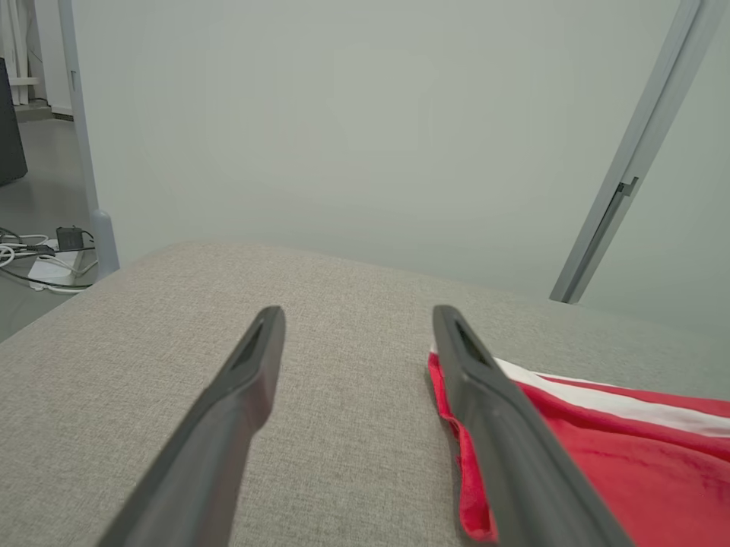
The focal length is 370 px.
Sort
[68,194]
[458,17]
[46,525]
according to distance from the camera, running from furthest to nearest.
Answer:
1. [68,194]
2. [458,17]
3. [46,525]

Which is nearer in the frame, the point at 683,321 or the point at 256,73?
the point at 256,73

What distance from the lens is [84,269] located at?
1105mm

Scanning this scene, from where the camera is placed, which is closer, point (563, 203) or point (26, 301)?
point (563, 203)

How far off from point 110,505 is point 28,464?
0.056 meters

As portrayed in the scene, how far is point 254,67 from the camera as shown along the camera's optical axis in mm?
641

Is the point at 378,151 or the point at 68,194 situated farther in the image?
the point at 68,194

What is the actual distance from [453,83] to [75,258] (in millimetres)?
1147

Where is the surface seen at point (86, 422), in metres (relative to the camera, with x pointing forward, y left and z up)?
(0.214, 0.164, -0.088)

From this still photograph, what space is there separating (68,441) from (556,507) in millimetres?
252

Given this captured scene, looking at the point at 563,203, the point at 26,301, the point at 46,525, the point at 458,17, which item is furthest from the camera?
the point at 26,301

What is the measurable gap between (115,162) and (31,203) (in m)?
1.294

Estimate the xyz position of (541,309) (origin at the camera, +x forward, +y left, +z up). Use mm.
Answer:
(425, -205, -41)

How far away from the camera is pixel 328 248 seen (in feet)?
2.522

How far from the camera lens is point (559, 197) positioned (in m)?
0.686

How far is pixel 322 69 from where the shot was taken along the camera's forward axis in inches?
25.00

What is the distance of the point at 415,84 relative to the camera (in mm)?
632

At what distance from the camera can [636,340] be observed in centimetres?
39.4

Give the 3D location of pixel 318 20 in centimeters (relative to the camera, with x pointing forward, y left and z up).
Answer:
(60.4, 7.3, 40.5)

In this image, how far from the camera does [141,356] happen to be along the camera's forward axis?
27.0 centimetres

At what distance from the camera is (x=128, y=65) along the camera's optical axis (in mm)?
654

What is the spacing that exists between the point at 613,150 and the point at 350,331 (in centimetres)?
61.0

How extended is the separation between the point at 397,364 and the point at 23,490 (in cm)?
23.3
